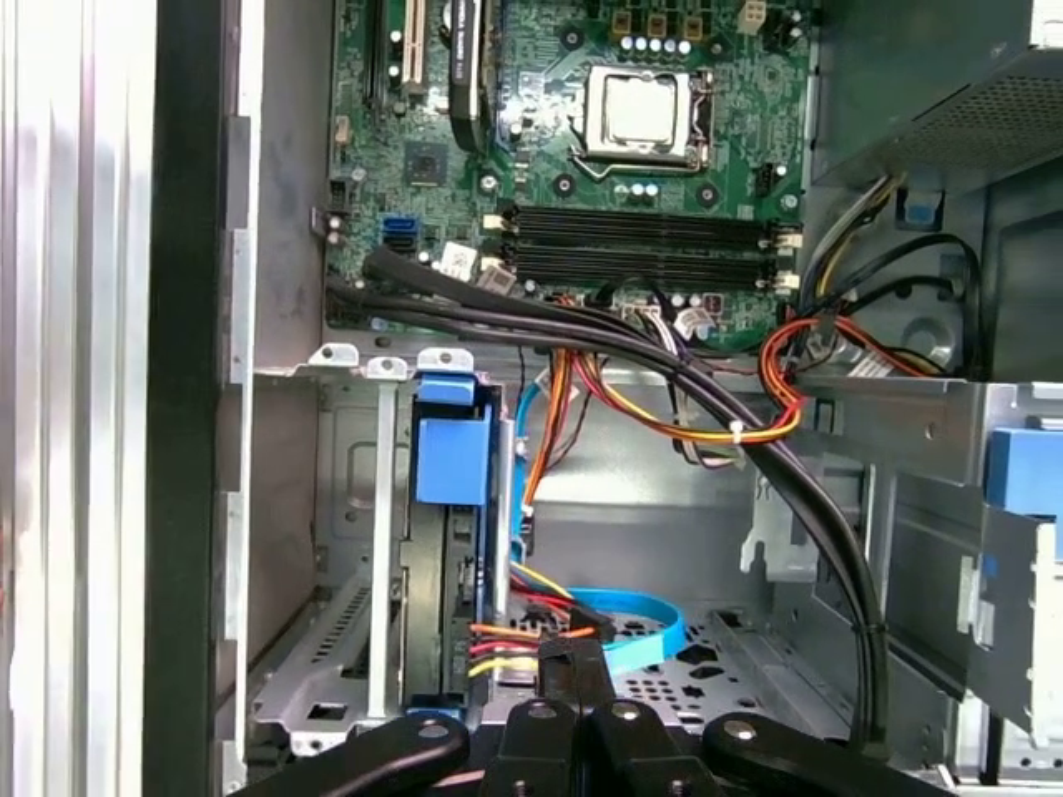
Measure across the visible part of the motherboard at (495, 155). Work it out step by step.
Actual size ≈ 24.6 cm
Edges: (330, 146), (801, 174)
Apparent size = √((801 − 330)² + (174 − 146)²) = 472 px
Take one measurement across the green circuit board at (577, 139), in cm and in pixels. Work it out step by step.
Actual size ≈ 24.4 cm
Edges: (333, 139), (803, 139)
Apparent size = 803 − 333 = 470 px
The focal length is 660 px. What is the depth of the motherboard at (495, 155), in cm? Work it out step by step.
Depth = focal length × actual size ÷ apparent size = 660 × 24.6 ÷ 472 = 34.4 cm
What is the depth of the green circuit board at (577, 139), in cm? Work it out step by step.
Depth = focal length × actual size ÷ apparent size = 660 × 24.4 ÷ 470 = 34.3 cm
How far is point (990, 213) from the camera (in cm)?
35.5
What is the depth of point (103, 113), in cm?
34.7
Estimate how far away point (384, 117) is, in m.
0.334
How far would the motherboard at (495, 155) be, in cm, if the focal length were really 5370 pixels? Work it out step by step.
Depth = focal length × actual size ÷ apparent size = 5370 × 24.6 ÷ 472 = 279.9 cm
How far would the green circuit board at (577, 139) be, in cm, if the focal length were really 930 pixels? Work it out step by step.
Depth = focal length × actual size ÷ apparent size = 930 × 24.4 ÷ 470 = 48.3 cm
